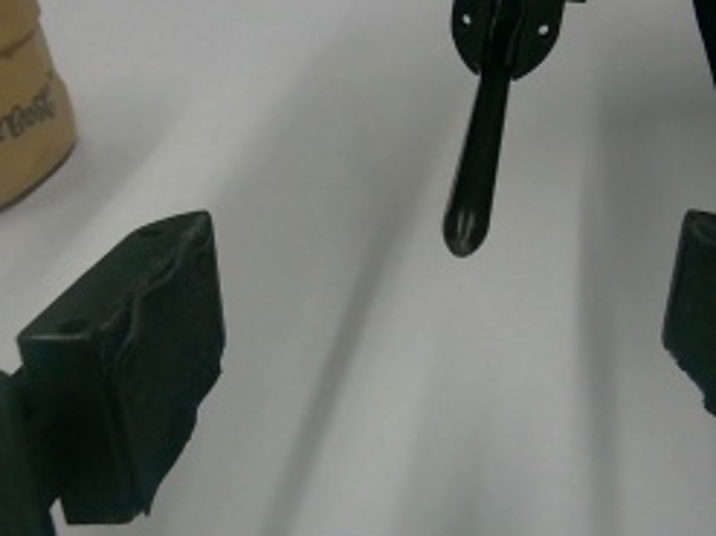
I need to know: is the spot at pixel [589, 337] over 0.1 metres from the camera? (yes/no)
Yes.

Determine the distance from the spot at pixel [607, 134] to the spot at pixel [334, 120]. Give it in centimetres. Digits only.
14.1

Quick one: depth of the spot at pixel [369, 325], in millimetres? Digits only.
225

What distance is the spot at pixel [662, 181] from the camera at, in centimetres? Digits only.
29.0

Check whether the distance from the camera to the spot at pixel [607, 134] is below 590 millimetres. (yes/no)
Yes.

